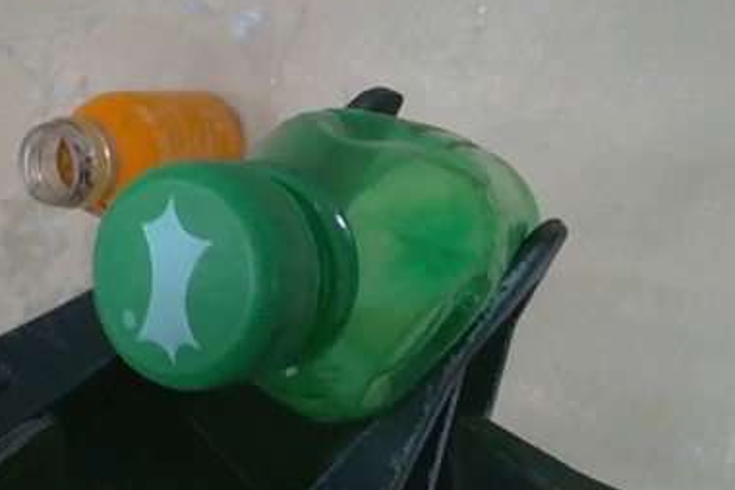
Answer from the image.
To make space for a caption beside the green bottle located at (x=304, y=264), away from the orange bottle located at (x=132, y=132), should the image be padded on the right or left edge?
right
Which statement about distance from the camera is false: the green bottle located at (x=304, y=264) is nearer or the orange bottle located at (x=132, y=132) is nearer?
the orange bottle is nearer
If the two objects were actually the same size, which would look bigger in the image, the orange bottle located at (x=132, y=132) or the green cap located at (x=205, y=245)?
the green cap
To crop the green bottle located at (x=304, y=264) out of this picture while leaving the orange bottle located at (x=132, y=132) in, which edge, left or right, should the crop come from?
right
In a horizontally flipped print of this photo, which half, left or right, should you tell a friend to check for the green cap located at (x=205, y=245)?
right
